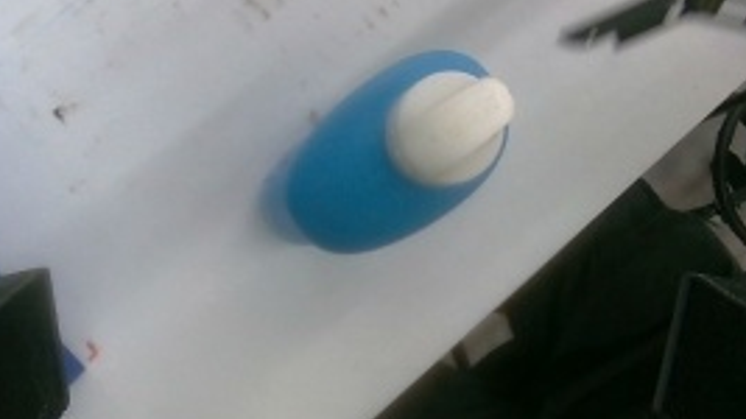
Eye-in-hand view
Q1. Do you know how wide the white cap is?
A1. 1.3 in

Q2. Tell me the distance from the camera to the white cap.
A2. 6.7 in

